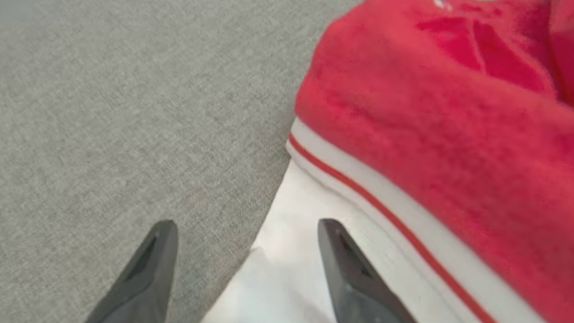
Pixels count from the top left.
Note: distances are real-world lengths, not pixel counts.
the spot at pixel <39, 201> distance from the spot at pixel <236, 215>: 81 millimetres
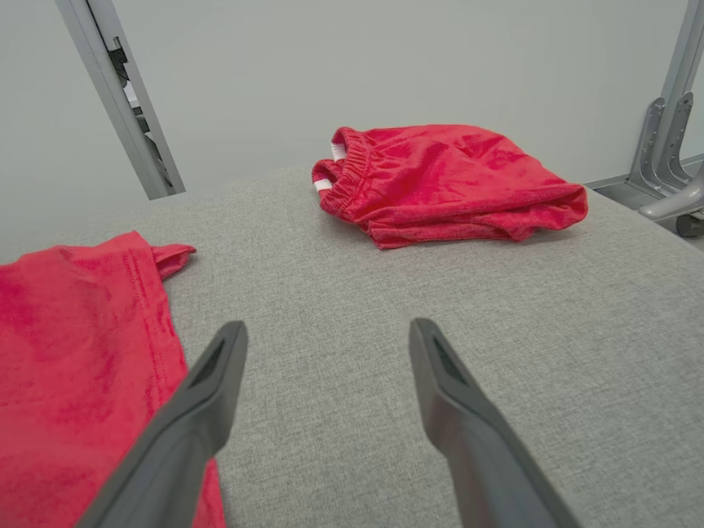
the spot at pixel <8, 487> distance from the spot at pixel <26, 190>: 665 millimetres
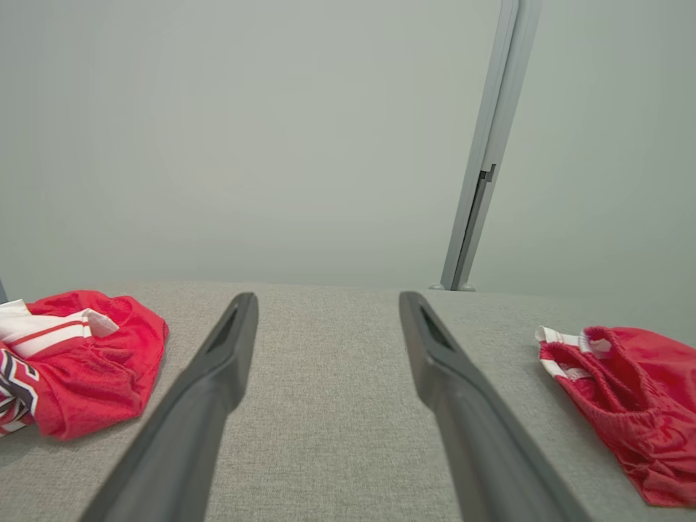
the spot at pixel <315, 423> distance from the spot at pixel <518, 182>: 650 millimetres
